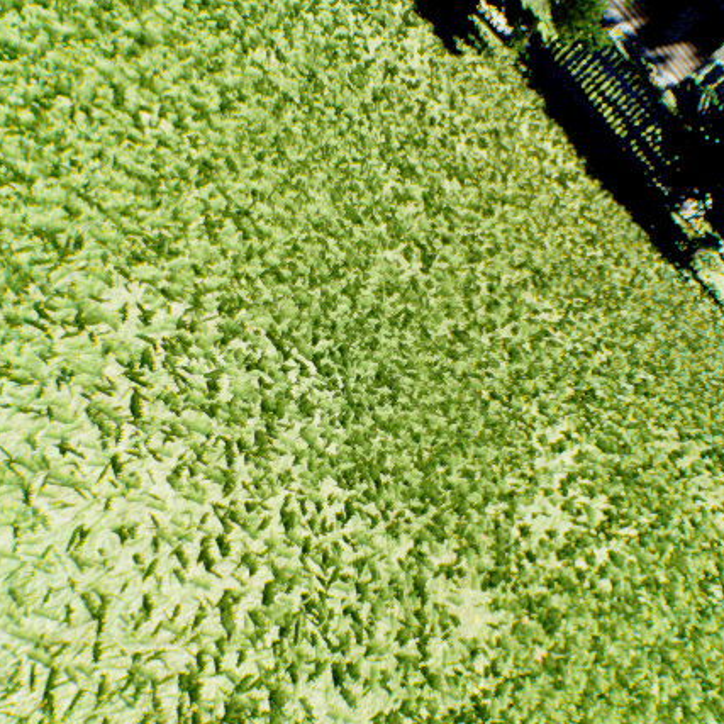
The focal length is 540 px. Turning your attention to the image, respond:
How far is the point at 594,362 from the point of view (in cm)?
641

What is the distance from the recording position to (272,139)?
14.9 feet

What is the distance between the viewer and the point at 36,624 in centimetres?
198

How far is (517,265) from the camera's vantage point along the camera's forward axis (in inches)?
247

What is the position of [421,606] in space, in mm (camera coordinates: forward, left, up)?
(3137, -344, -1428)

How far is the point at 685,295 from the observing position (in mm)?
11071

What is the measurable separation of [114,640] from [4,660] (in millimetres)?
378

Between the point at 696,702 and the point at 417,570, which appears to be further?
the point at 696,702

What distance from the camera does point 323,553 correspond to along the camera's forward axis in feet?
9.51

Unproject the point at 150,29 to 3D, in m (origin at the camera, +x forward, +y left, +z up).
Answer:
(4.29, 1.67, 2.61)

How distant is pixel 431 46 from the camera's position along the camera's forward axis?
28.5 ft

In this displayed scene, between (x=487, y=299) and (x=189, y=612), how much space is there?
4.11 m

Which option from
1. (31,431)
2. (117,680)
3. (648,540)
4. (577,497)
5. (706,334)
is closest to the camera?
(117,680)

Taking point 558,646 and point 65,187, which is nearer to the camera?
point 65,187

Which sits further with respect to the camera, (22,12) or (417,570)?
(22,12)

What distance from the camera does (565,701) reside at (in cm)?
342

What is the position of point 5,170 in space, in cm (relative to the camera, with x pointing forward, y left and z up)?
(282, 187, 100)

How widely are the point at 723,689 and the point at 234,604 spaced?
4.54m

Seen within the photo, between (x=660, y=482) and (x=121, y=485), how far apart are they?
554 centimetres

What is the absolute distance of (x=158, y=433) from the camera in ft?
8.77

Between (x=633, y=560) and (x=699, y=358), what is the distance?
228 inches

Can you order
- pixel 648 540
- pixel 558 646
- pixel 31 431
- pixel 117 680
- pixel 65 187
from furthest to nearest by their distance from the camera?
pixel 648 540 > pixel 558 646 > pixel 65 187 > pixel 31 431 > pixel 117 680

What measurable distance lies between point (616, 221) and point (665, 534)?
6747 mm
